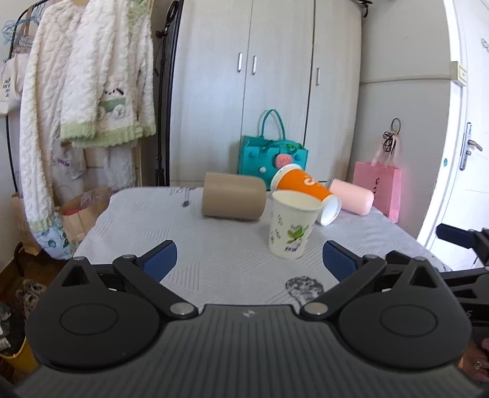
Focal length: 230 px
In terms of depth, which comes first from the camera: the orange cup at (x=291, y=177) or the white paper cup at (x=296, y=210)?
the white paper cup
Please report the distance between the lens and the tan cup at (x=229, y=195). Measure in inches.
14.5 inches
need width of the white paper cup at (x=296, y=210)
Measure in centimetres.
5.7 centimetres
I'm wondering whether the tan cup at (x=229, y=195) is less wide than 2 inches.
no
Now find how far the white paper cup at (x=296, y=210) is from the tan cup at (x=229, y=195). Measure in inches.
5.1 inches
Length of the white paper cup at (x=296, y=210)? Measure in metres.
0.098 metres
